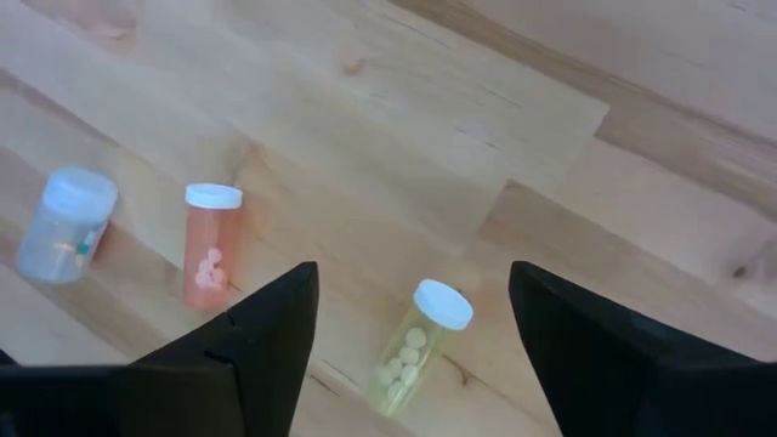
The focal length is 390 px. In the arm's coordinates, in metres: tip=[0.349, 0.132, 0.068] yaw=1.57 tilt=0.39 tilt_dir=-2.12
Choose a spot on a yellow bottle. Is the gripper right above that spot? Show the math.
Yellow bottle: pixel (417, 333)
Where the gripper would land: (464, 232)
Error right in the picture ≈ -0.020 m
Error up in the picture ≈ -0.050 m
Picture right, in the arm's axes = (cos(yaw), sin(yaw)) = (cos(1.57), sin(1.57)) = (0.001, 1.000)
Picture up, in the arm's axes = (-sin(yaw), cos(yaw)) = (-1.000, 0.001)
Move = error right · picture right + error up · picture up = -0.020 · (0.001, 1.000) + (-0.050) · (-1.000, 0.001) = (0.050, -0.020) m
New position = tip + move = (0.349, 0.132) + (0.050, -0.020) = (0.399, 0.112) m
Length of the move = √(0.050² + (-0.020)²) = 0.054 m
Lined up (within 0.02 m)? 0.054 ≥ 0.02, so no
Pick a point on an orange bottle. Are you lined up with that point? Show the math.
Orange bottle: pixel (209, 250)
Where the gripper would land: (464, 232)
Error right in the picture ≈ -0.129 m
Error up in the picture ≈ -0.016 m
Picture right, in the arm's axes = (cos(yaw), sin(yaw)) = (cos(1.57), sin(1.57)) = (0.001, 1.000)
Picture up, in the arm's axes = (-sin(yaw), cos(yaw)) = (-1.000, 0.001)
Move = error right · picture right + error up · picture up = -0.129 · (0.001, 1.000) + (-0.016) · (-1.000, 0.001) = (0.016, -0.129) m
New position = tip + move = (0.349, 0.132) + (0.016, -0.129) = (0.365, 0.003) m
Length of the move = √(0.016² + (-0.129)²) = 0.130 m
Lined up (within 0.02 m)? 0.130 ≥ 0.02, so no
